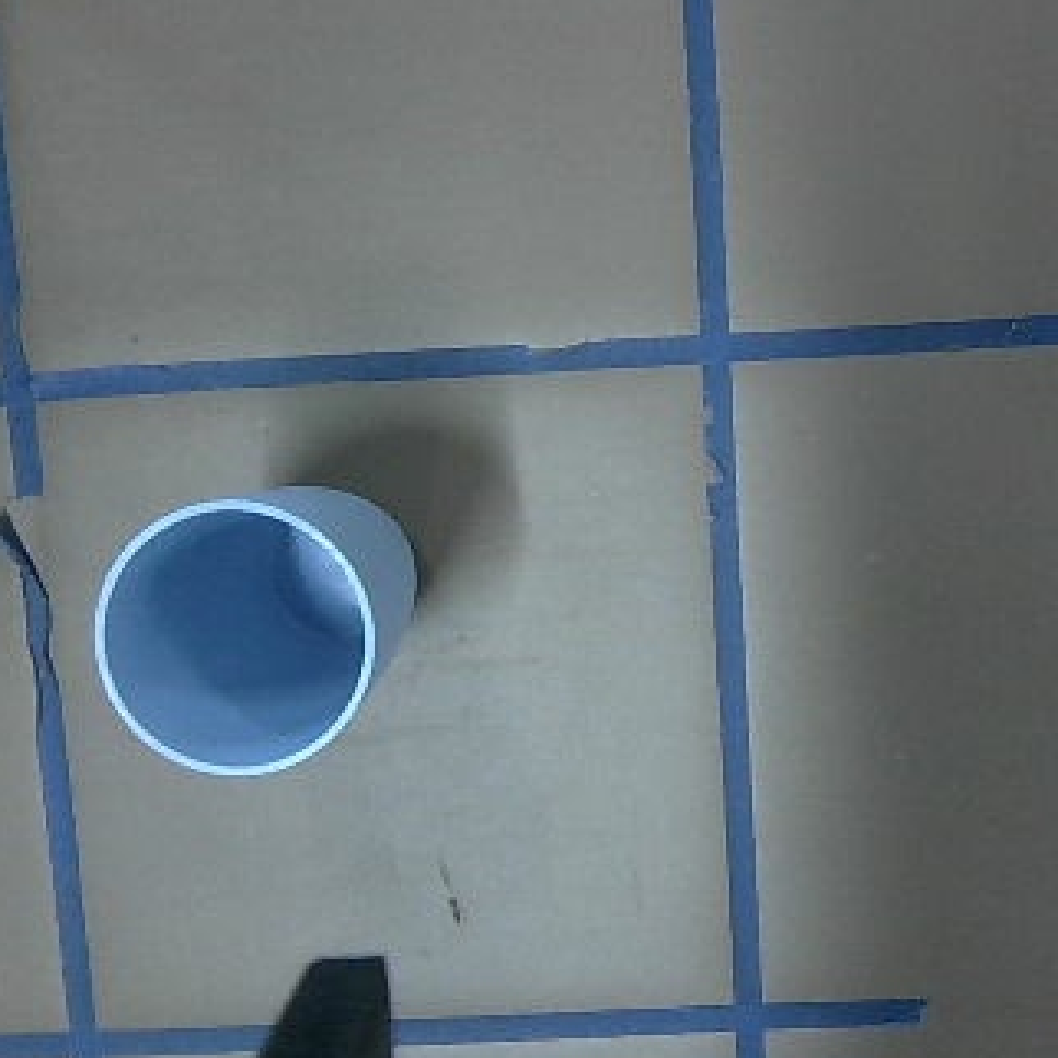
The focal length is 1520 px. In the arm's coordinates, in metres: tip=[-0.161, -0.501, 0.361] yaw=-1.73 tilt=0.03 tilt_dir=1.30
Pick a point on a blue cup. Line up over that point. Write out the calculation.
Blue cup: pixel (251, 632)
Going straight down, the gripper lands at: (791, 505)
Offset right in the picture ~ -0.182 m
Offset up in the picture ~ -0.038 m
Picture right, in the arm's axes = (cos(yaw), sin(yaw)) = (cos(-1.73), sin(-1.73)) = (-0.159, -0.987)
Picture up, in the arm's axes = (-sin(yaw), cos(yaw)) = (0.987, -0.159)
Move = offset right * picture right + offset up * picture up = -0.182 * (-0.159, -0.987) + (-0.038) * (0.987, -0.159) = (-0.009, 0.186) m
Goal = tip + move = (-0.161, -0.501) + (-0.009, 0.186) = (-0.170, -0.315) m
Length of the move = sqrt((-0.009)**2 + 0.186**2) = 0.186 m
Lined up before moving (within 0.02 m)? 0.186 >= 0.02, so no
